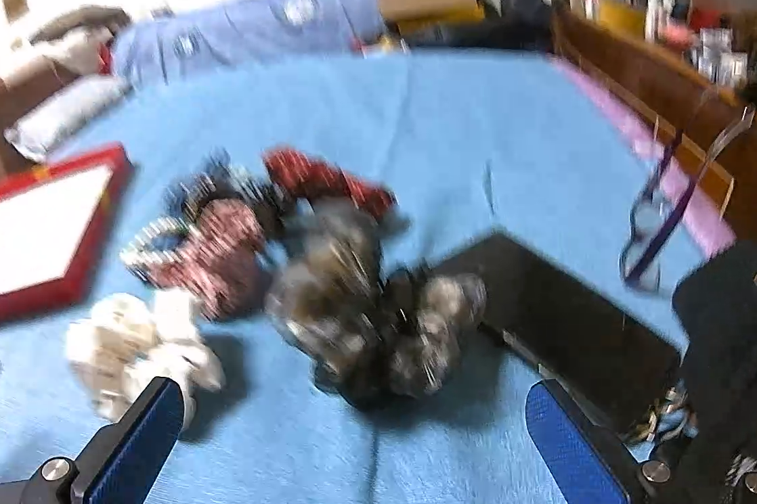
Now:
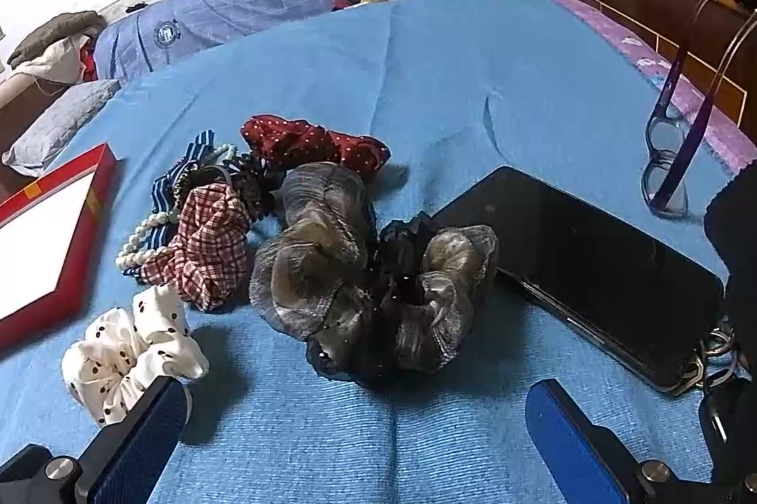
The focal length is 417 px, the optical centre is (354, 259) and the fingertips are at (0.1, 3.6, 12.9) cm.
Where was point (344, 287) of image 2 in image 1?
[351, 314]
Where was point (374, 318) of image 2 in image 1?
[377, 345]
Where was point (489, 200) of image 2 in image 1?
[481, 258]
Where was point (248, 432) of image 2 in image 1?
[240, 434]
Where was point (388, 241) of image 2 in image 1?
[393, 281]
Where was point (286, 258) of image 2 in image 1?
[306, 281]
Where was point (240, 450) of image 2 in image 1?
[231, 450]
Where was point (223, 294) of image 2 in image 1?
[230, 308]
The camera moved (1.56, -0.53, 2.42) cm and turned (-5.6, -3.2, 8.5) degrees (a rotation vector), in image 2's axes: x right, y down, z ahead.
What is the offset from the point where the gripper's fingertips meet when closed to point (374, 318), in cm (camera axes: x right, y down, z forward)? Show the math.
Match in image 1: (377, 345)
Lens distortion: small
Without the rotation = (377, 345) rotated by (5.6, 3.2, -8.5) degrees = (409, 298)
Parallax in x = 409 − 374 = 35 px
Pixels from centre = 409 − 354 = 55 px
Depth = (focal length × move right − pixels from centre × move ahead) / parallax = (417 × 1.56 − 55 × 2.42) / 35 = (650.52 − 133.1) / 35 = 517.42 / 35 = 14.8 cm
Right of the camera = (x − centre x) × depth / focal length = (374 − 354) × 14.8 / 417 = 0.7 cm
Down from the camera = (y − centre y) × depth / focal length = (318 − 259) × 14.8 / 417 = 2.1 cm
From the fingertips = (right, down, depth) − fingertips = (0.7, 2.1, 14.8) − (0.1, 3.6, 12.9) = (0.6, -1.5, 1.9) cm
Between the fingers? no
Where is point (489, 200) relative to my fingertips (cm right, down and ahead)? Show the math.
Match in image 1: (481, 258)
Lens distortion: too large to triangulate
Depth by eye ≈ 24.1 cm
Right of the camera ≈ 8.2 cm
Down from the camera ≈ -3.6 cm
From the fingertips = (right, down, depth) − fingertips = (8.2, -3.6, 24.1) − (0.1, 3.6, 12.9) = (8.1, -7.2, 11.2) cm
Between the fingers? no
